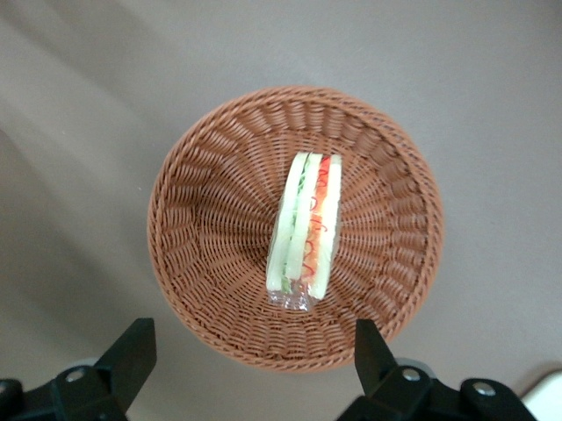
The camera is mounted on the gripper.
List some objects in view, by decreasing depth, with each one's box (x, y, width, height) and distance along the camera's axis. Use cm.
1. brown wicker basket: [148, 86, 295, 286], 37.9 cm
2. wrapped sandwich: [266, 153, 76, 157], 28.3 cm

